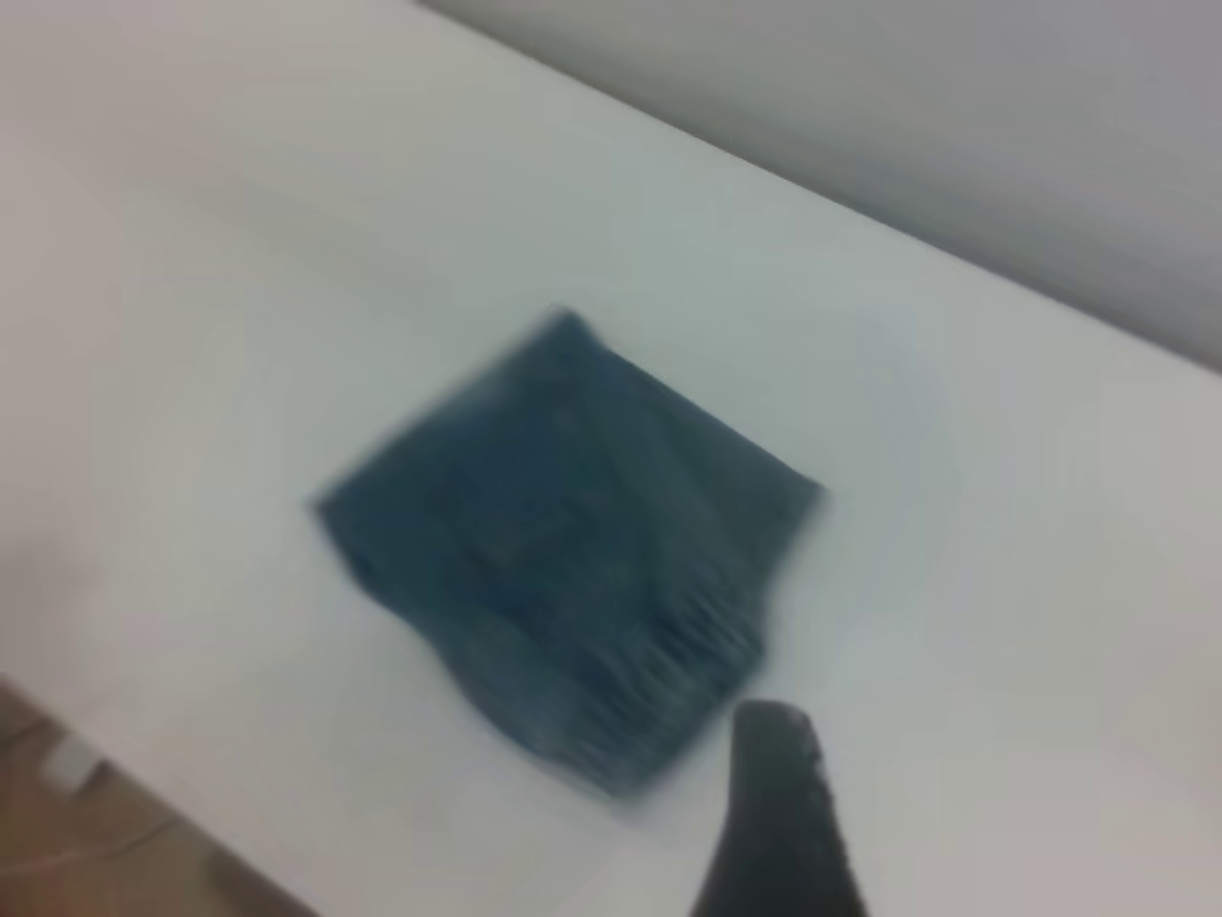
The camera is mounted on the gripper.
* **width across the pants:** 257 mm
